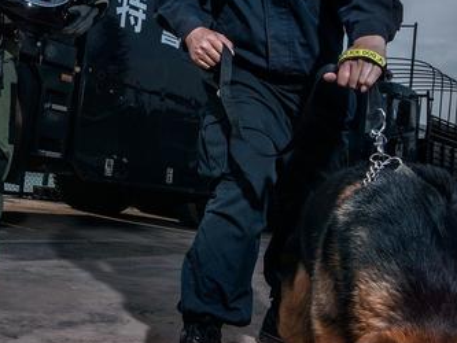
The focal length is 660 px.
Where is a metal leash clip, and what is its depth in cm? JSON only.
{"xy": [379, 151], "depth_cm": 175.3}
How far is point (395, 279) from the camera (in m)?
1.462
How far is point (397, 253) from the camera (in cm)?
150.6
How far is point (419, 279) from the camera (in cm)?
145.1
